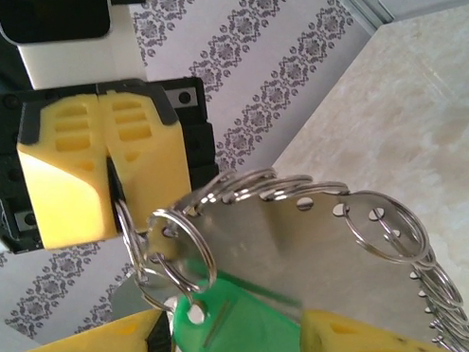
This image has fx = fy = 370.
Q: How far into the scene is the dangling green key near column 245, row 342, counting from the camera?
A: Approximately 10.2 cm.
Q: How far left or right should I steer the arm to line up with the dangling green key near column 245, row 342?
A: 0.3 cm to the right.
